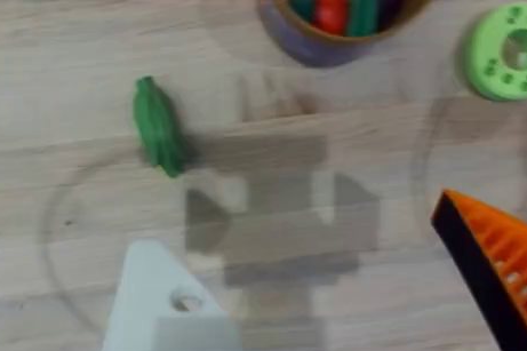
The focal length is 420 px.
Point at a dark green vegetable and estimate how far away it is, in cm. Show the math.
Location: (157, 124)
Opposite edges: (143, 78), (173, 177)
Apparent span = sqrt((173 - 143)**2 + (177 - 78)**2) = 103 px
Real span ~ 9.8 cm
Distance = focal length * real span / apparent span = 420 * 9.8 / 103 = 40.0 cm
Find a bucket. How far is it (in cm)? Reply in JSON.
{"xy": [334, 23], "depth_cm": 35.6}
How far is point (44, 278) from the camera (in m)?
0.40
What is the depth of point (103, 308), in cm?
40.2
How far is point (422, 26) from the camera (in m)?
0.43
